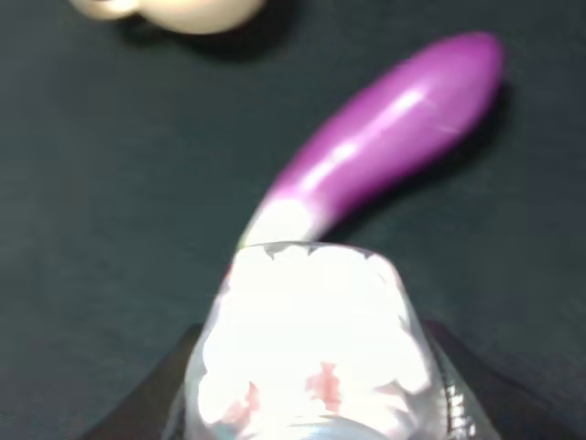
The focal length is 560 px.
What's the camera depth reading for the spot at pixel 411,130?
Options: 5.3 inches | 11.3 inches | 51.9 inches | 24.3 inches
11.3 inches
The spot at pixel 24,144 is less than 30 inches from camera, true?
Options: No | Yes
Yes
Measure how far the spot at pixel 255,172 and the spot at pixel 539,139 are from each other.
Options: 3.6 inches | 6.6 inches
6.6 inches
Let me know the depth of the spot at pixel 503,25.
Options: 13.1 inches | 3.8 inches | 7.0 inches | 2.0 inches
13.1 inches
Tell me how far into the scene the spot at pixel 539,139 sits, measured from the camera.
Options: 3.8 inches | 2.1 inches | 12.9 inches | 7.0 inches
12.9 inches
Checking: how far is the spot at pixel 24,144 from the spot at pixel 503,25?
Options: 11.5 inches | 7.8 inches
11.5 inches
